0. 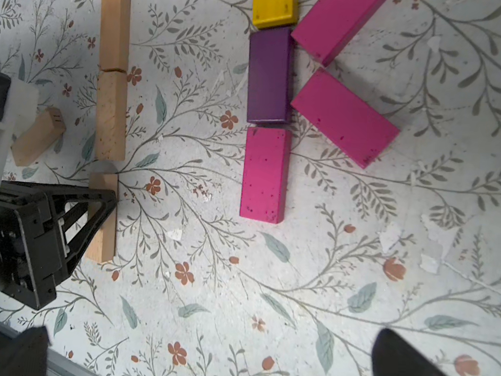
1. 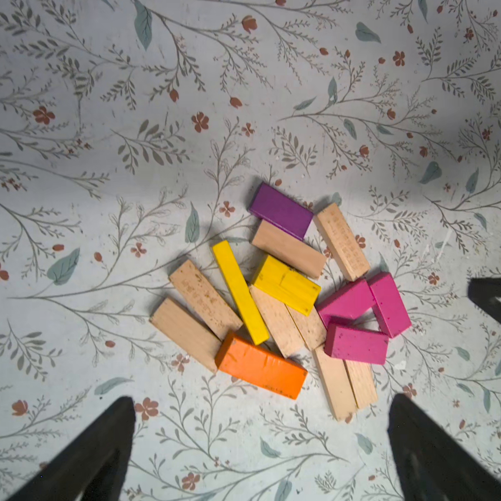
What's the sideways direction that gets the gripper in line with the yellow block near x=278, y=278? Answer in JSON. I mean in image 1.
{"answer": "right"}
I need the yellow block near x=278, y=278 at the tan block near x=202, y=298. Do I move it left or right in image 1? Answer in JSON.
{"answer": "left"}
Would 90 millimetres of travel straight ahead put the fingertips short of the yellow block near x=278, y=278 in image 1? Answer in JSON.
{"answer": true}
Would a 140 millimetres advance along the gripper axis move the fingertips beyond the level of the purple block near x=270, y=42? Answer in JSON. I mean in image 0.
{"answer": false}
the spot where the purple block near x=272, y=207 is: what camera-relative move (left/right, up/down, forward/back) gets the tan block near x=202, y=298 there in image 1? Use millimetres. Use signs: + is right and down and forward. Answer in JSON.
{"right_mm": 63, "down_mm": -77, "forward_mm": 15}
